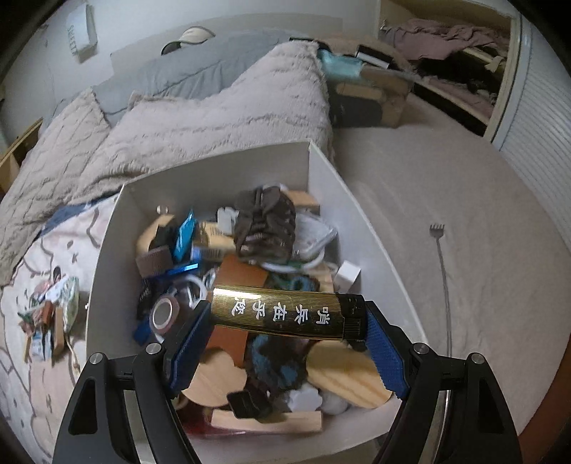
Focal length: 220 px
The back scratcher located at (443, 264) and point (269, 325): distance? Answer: Roughly 316 millimeters
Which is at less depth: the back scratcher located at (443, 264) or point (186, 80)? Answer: The back scratcher located at (443, 264)
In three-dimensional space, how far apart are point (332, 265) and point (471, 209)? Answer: Roughly 377 millimeters
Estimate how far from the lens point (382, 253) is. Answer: Roughly 165 millimeters
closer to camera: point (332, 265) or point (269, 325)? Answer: Point (269, 325)
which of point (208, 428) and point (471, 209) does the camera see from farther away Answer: Point (471, 209)
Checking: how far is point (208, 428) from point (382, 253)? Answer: Roughly 222 millimeters
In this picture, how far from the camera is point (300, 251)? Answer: Roughly 222 millimeters
